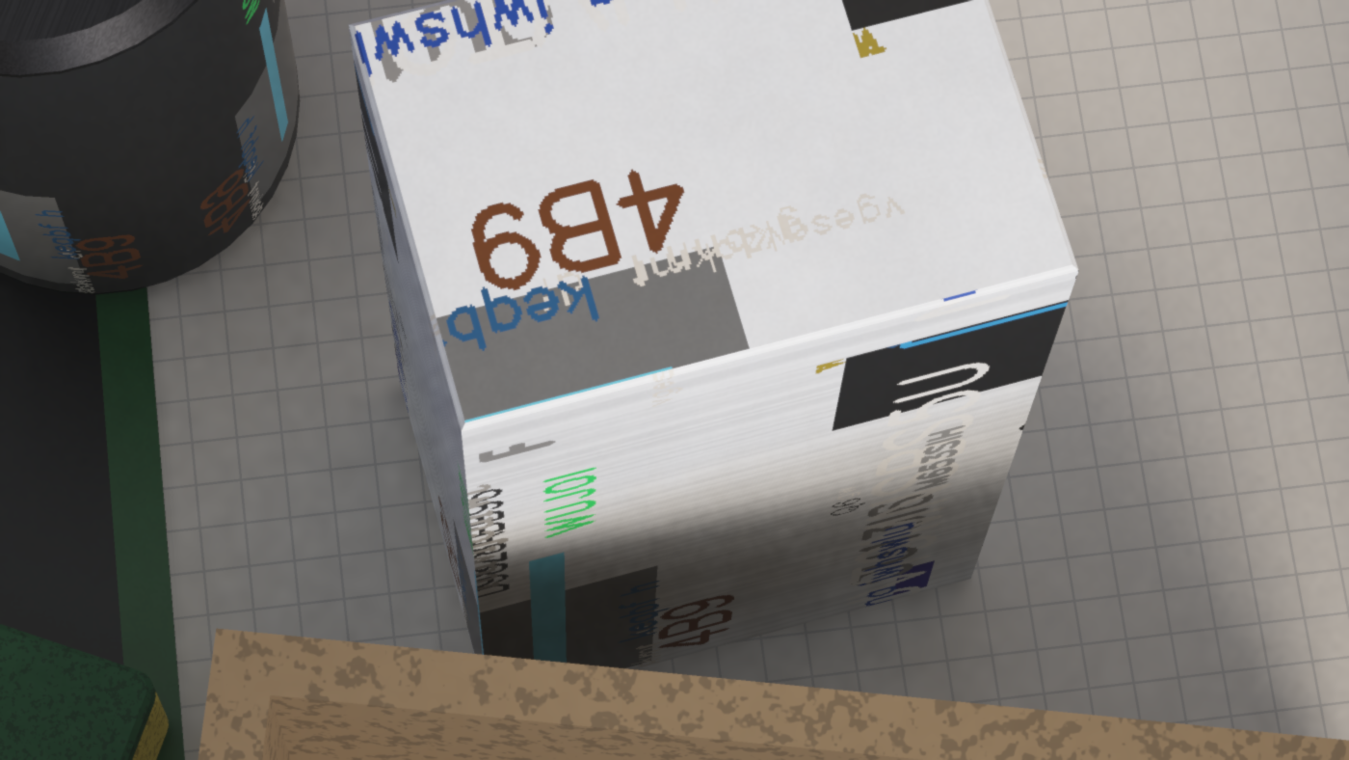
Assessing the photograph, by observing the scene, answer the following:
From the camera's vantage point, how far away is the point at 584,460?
0.56 m

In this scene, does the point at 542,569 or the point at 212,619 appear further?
the point at 212,619

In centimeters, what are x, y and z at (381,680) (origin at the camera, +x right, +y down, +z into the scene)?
(-4.3, 4.4, 56.6)

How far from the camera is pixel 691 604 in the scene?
2.161 ft

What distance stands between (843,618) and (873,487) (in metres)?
0.08

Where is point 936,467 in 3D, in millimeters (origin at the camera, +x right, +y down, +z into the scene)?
(42, 14, 621)

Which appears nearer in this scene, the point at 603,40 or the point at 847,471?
the point at 603,40

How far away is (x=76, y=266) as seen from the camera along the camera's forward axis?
693 millimetres

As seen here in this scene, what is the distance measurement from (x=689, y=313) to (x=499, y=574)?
0.275ft

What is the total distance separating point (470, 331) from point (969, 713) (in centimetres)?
9.5

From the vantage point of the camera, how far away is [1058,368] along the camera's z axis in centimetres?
71.1

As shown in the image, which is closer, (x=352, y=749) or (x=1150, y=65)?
(x=352, y=749)

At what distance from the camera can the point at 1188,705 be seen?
0.69m

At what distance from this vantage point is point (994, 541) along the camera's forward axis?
700mm

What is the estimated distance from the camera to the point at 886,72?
55.3 cm

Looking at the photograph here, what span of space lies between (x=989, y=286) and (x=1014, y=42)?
196 millimetres

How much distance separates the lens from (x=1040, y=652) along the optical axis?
694mm
